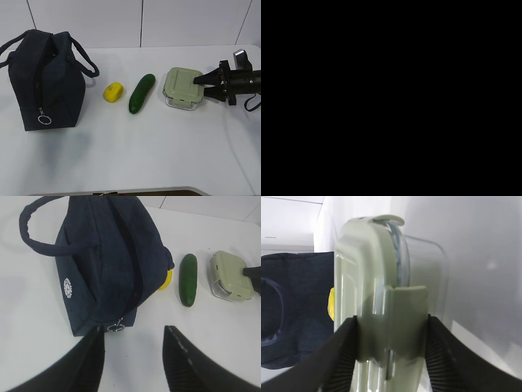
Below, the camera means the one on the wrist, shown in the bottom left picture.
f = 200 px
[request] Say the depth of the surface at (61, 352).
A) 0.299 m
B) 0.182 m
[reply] A
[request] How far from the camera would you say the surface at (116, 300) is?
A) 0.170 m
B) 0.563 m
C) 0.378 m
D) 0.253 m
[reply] D
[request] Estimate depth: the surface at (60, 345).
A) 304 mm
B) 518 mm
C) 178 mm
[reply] A
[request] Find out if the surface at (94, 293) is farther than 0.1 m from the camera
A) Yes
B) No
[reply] A
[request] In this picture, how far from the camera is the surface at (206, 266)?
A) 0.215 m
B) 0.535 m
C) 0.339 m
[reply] B
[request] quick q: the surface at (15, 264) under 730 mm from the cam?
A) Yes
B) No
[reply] A
